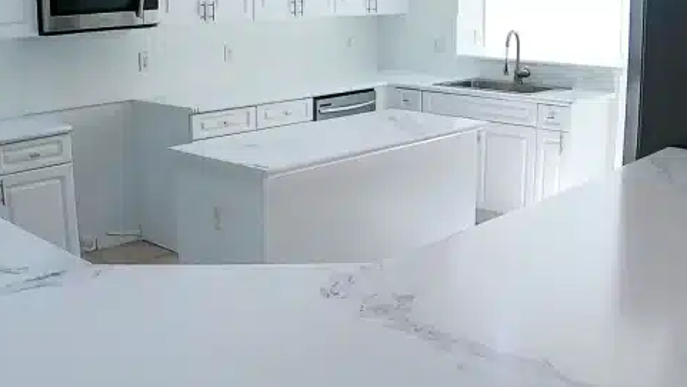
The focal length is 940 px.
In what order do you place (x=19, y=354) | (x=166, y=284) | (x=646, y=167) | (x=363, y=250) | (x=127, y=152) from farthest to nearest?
(x=127, y=152) > (x=363, y=250) > (x=646, y=167) > (x=166, y=284) > (x=19, y=354)

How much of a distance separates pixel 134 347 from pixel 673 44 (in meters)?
2.28

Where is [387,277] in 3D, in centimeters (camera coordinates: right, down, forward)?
(10, 18, 208)

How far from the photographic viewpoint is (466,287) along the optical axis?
2.01 meters

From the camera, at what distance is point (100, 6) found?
4.90 meters

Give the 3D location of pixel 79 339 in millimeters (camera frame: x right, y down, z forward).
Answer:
(-484, 267, 1701)

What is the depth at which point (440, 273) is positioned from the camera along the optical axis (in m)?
2.11

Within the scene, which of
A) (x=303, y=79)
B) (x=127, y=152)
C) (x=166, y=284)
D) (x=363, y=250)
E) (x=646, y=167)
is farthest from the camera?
(x=303, y=79)

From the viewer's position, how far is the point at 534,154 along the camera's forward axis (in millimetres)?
5870

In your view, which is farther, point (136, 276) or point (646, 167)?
point (646, 167)

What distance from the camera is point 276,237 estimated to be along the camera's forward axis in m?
3.85

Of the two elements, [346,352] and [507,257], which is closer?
[346,352]

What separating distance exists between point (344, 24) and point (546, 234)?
15.3 ft

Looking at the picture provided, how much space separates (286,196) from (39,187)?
1.57m

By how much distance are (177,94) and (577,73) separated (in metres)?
2.58

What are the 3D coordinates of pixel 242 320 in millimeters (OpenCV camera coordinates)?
(-195, 243, 1797)

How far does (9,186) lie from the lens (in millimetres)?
4541

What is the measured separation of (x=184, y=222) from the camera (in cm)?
407

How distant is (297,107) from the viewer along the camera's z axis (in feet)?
18.8

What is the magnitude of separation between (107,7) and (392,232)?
6.38ft

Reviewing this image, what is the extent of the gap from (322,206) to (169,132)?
1.64m

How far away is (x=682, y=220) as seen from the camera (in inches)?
101

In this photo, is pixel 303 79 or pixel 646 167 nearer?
pixel 646 167
